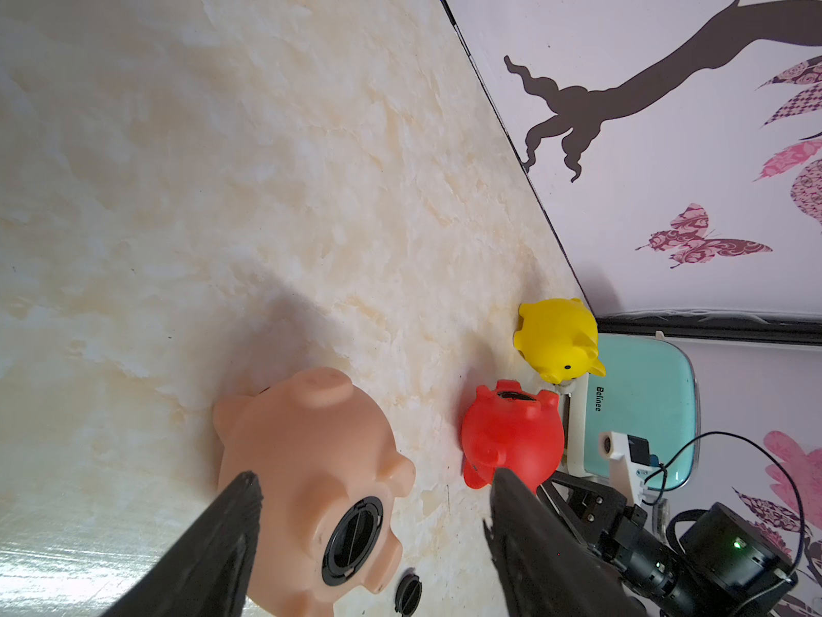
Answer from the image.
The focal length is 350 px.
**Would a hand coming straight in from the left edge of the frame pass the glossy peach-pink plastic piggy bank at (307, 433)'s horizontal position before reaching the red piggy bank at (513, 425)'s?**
yes

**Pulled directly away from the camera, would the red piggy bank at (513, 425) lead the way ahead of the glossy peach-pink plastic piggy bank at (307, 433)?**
yes

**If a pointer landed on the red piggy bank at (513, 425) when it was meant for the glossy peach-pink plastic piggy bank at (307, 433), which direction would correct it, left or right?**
left

